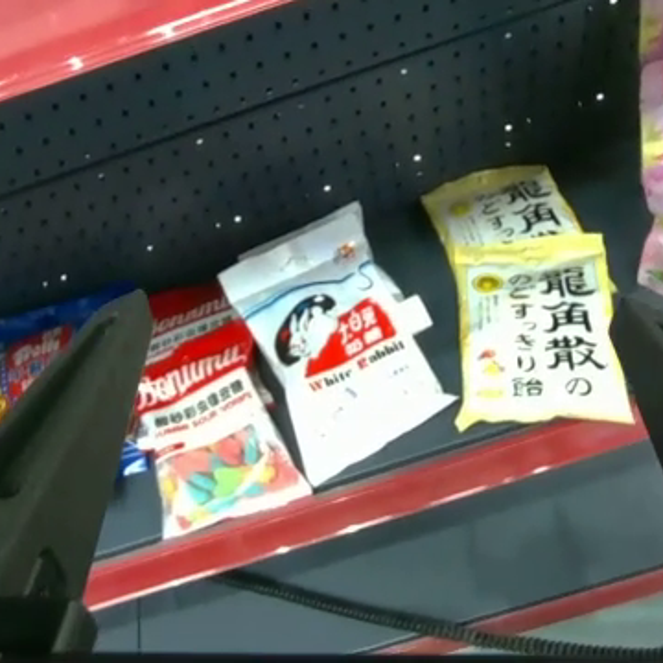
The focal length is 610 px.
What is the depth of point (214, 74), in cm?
50.3
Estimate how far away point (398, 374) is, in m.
0.50
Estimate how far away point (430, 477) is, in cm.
48.4
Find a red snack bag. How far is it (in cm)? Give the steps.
Pixel: (227, 476)
Edge pixels: (173, 351), (239, 515)
Apparent span = √((239 − 173)² + (515 − 351)²) = 177 px
True span ≈ 15.8 cm
Depth = focal length × true span / apparent span = 610 × 15.8 / 177 = 54.5 cm
